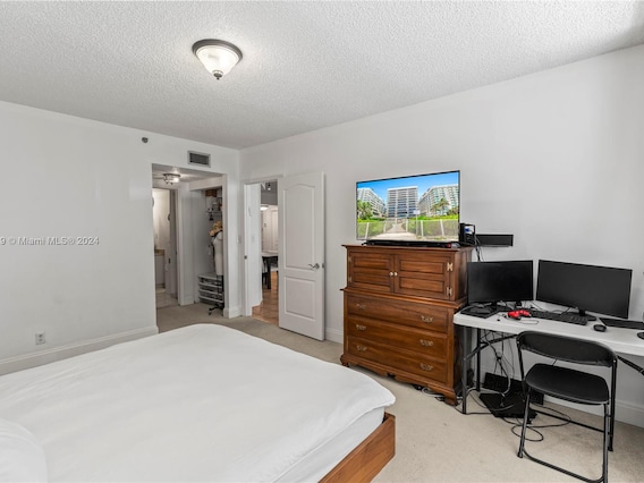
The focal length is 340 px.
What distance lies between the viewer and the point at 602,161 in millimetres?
2498

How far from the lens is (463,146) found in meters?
3.14

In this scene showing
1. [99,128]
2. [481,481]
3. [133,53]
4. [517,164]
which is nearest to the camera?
[481,481]

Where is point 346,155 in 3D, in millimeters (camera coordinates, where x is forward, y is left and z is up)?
(4006, -283, 1002)

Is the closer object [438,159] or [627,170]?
[627,170]

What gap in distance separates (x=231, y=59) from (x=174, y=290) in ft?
18.3

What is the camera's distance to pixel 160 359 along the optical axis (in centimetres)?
201

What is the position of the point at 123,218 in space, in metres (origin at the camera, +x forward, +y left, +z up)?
(4.00, 2.36, 0.27)

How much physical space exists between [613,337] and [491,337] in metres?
1.00

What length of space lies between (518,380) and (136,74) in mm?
3966

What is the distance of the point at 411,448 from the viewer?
2.17m

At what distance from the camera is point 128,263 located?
4058mm

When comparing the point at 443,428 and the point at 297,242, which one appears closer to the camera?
the point at 443,428

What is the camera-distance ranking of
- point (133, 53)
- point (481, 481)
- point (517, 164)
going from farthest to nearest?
point (517, 164) > point (133, 53) > point (481, 481)

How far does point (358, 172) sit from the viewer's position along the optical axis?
154 inches

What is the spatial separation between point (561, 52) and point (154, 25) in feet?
8.93

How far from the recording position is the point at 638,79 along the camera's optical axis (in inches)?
93.4

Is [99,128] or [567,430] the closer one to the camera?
[567,430]

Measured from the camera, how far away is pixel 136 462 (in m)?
1.14

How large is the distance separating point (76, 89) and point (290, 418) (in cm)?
321

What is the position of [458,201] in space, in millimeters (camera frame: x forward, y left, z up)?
(2744, -1089, 321)

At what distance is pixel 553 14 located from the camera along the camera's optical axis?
6.57 ft

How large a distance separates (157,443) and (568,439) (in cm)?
251
